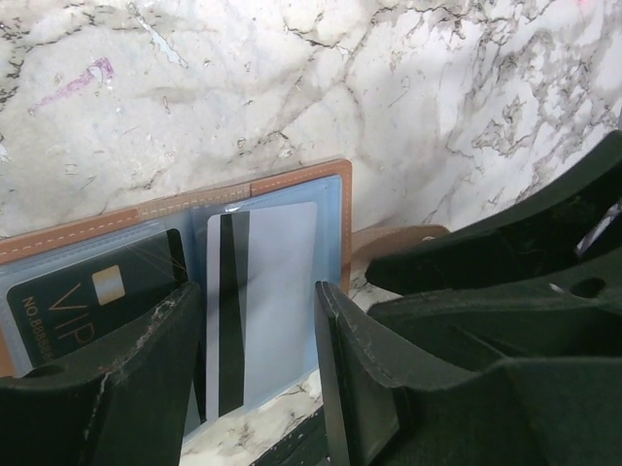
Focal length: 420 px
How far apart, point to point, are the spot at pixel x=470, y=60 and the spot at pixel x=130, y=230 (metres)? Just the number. 0.217
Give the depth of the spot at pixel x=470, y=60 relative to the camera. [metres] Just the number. 0.252
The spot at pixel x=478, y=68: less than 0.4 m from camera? yes
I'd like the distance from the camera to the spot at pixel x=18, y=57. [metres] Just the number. 0.103
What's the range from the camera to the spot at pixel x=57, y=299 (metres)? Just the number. 0.118
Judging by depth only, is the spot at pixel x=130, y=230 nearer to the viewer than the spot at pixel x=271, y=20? yes
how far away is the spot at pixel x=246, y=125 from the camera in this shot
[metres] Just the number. 0.156
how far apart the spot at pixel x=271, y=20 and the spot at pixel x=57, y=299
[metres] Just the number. 0.119
